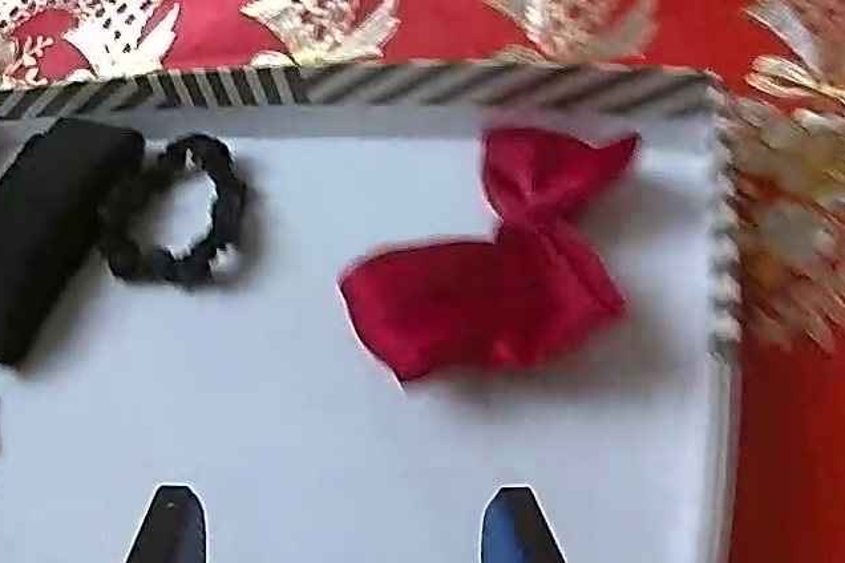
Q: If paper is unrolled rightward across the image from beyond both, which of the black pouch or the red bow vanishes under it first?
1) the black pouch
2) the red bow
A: 1) the black pouch
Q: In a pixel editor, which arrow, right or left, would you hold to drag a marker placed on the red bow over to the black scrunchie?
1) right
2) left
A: 2) left
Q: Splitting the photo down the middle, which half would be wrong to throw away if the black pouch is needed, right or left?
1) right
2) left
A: 2) left
